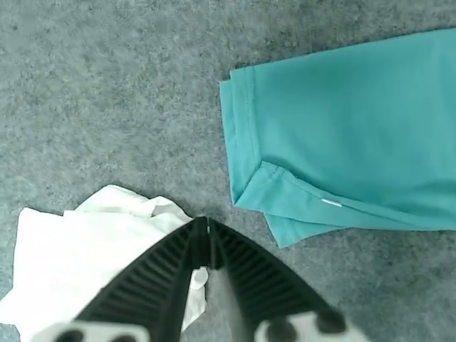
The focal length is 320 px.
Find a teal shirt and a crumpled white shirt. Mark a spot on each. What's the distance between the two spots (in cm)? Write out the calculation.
Teal shirt: at (349, 149), depth ≈ 25.1 cm
Crumpled white shirt: at (93, 249), depth ≈ 25.2 cm
Difference in the image plane ≈ 21.4 cm
Depth difference = 25.2 - 25.1 = 0.1 cm
Total distance = √(difference in the image plane² + depth difference²) = √(21.4² + 0.1²) = 21.4 cm
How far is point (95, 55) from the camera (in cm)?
26.8
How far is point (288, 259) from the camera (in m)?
0.26
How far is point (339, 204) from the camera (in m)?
0.25
